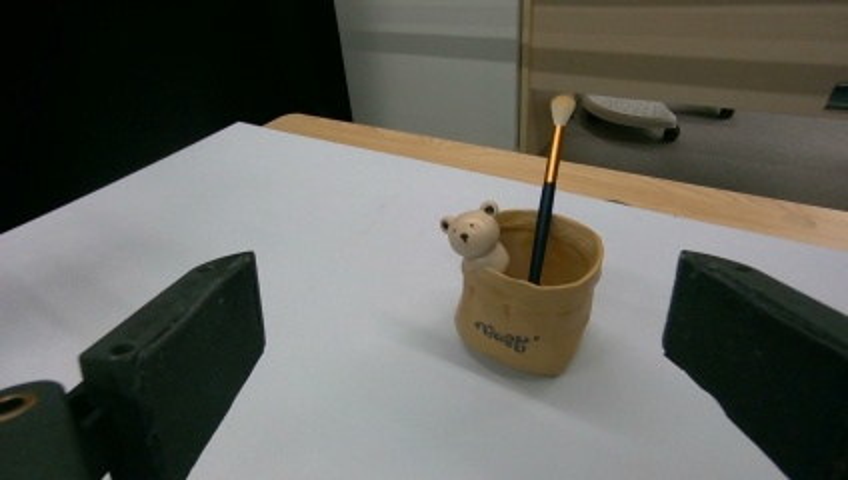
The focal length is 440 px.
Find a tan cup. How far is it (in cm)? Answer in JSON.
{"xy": [519, 319], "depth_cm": 23.5}
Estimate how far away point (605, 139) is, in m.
1.776
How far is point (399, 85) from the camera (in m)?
1.656
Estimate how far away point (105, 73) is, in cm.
100.5
